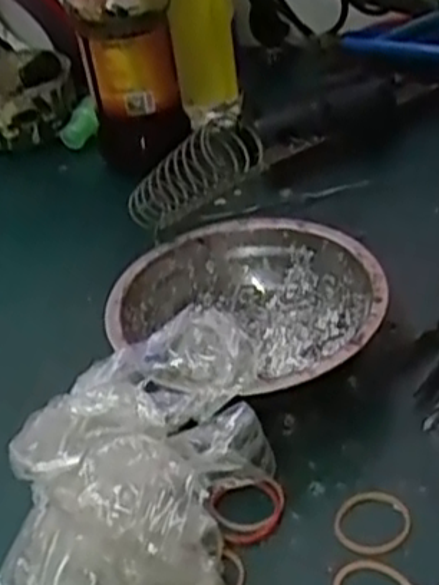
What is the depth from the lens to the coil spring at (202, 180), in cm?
40.4
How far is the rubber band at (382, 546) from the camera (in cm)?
32.7
